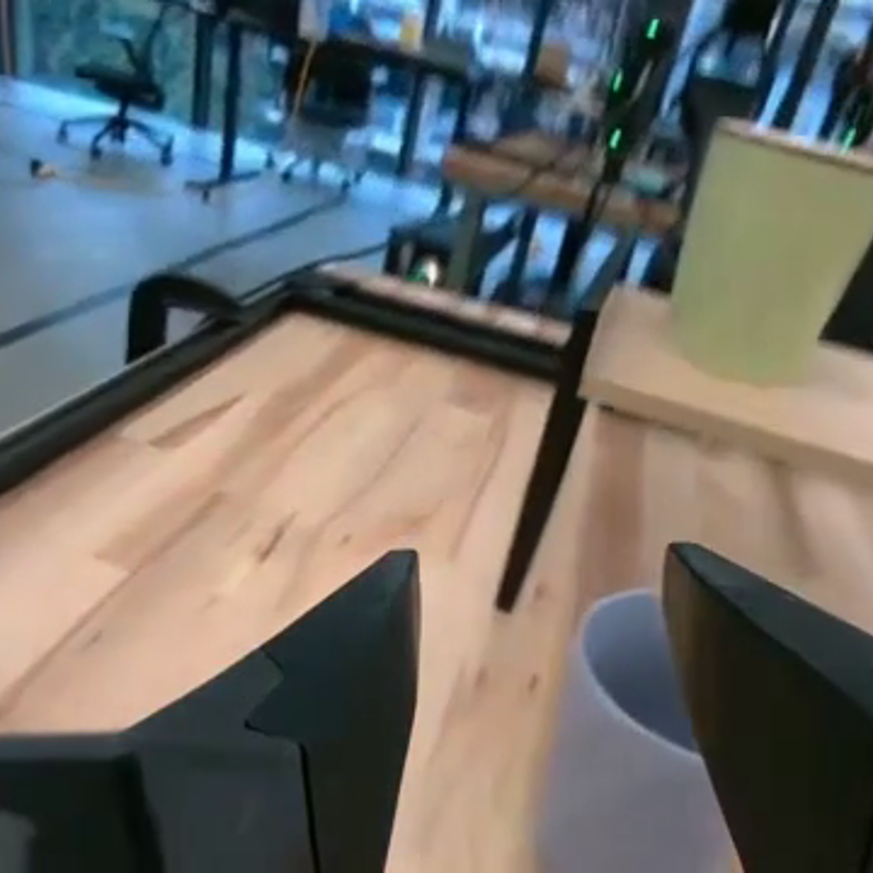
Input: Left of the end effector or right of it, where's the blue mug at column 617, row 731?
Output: Right
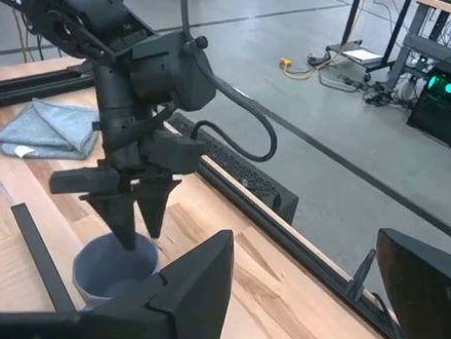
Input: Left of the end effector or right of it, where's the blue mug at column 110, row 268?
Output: Left
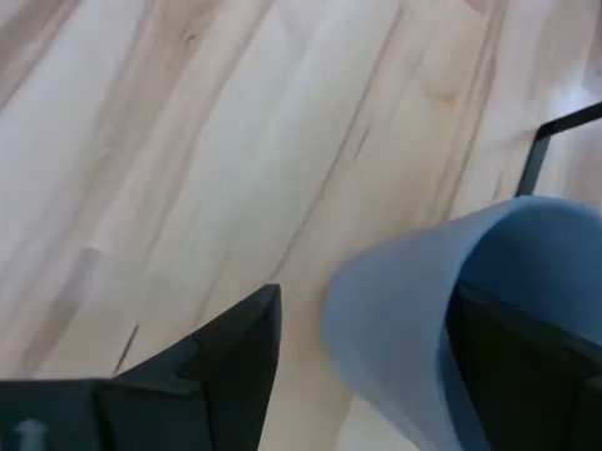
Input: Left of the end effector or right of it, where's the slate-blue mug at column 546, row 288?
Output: Right
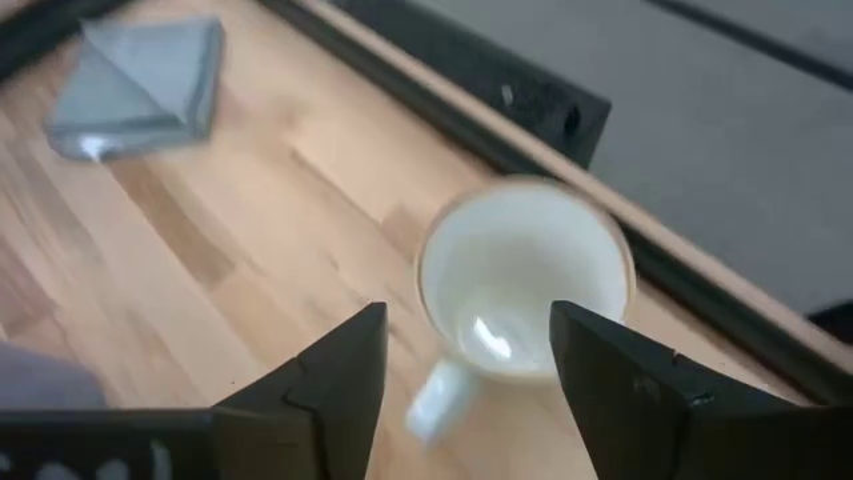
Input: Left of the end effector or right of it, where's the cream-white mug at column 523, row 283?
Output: Right
